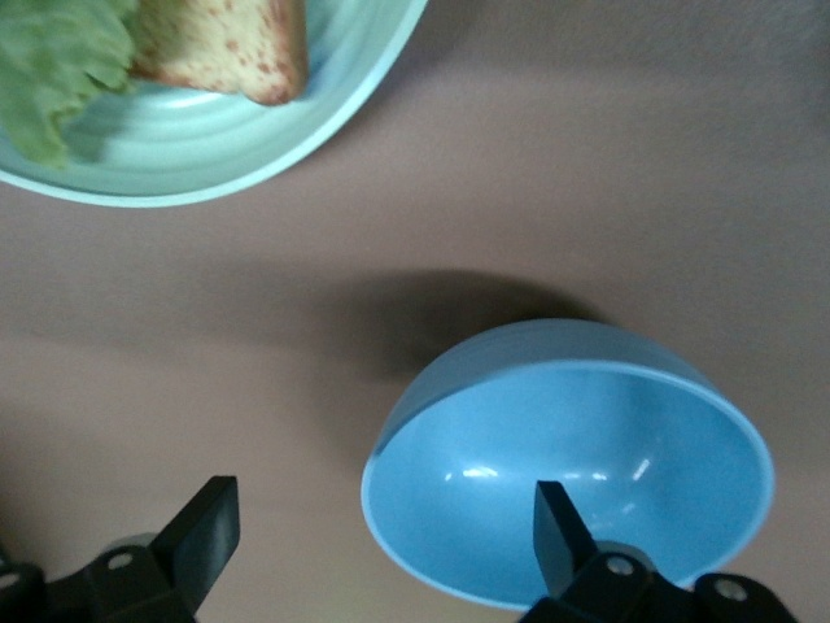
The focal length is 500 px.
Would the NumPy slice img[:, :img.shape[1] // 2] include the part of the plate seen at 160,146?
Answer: Yes
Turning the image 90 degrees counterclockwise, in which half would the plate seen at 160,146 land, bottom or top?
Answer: Bottom
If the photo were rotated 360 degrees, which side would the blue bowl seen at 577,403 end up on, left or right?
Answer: Right
